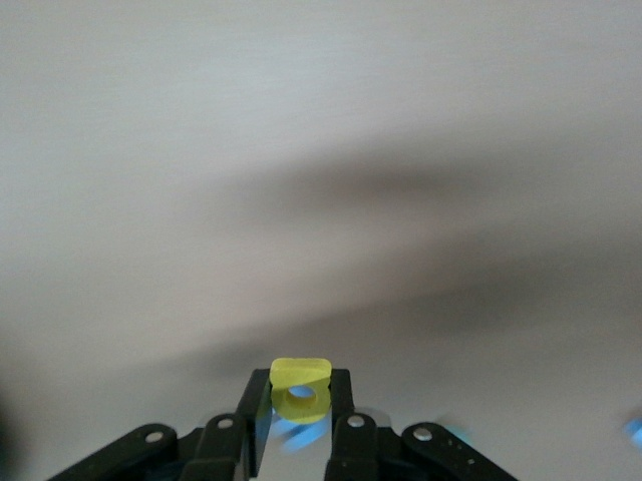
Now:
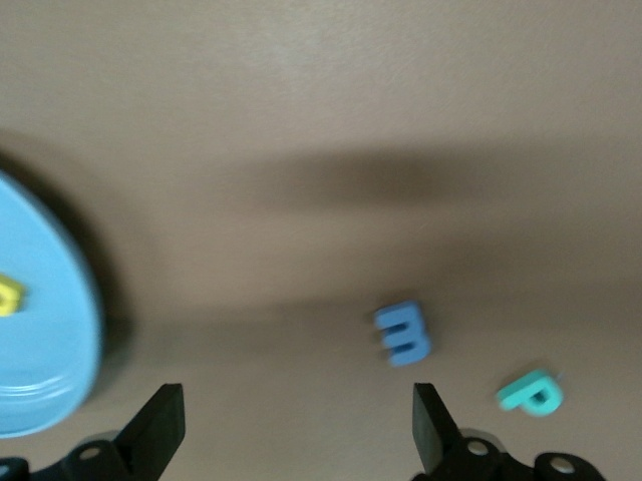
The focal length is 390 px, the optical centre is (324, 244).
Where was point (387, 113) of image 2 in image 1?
[225, 207]
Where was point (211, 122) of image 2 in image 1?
[61, 242]
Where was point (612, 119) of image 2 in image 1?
[441, 178]
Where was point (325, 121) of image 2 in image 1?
[168, 224]
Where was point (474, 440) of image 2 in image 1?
on the gripper
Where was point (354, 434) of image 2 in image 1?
out of view
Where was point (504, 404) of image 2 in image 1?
hidden
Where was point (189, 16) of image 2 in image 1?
[15, 148]
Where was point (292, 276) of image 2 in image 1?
[176, 373]
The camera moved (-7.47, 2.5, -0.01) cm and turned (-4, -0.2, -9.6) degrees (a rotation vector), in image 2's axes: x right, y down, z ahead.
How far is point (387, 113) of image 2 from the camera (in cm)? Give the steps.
In image 1: (225, 207)
Lens distortion: small
With the camera's turn undone = (225, 207) rotated by (4, 0.2, 9.6) degrees = (235, 163)
Parallax in x = 235 - 387 = -152 px
Pixels from centre = 235 - 324 = -89 px
Depth = (focal length * move right - pixels from centre * move ahead) / parallax = (390 * (-7.47) - (-89) * (-0.01)) / (-152) = (-2913.3 - 0.89) / (-152) = -2914.19 / (-152) = 19.2 cm
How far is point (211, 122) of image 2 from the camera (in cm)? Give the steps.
In image 1: (61, 242)
Lens distortion: small
With the camera's turn undone = (61, 242) rotated by (4, 0.2, 9.6) degrees = (68, 171)
Parallax in x = 68 - 211 = -143 px
Pixels from centre = 68 - 324 = -256 px
Depth = (focal length * move right - pixels from centre * move ahead) / parallax = (390 * (-7.47) - (-256) * (-0.01)) / (-143) = (-2913.3 - 2.56) / (-143) = -2915.86 / (-143) = 20.4 cm
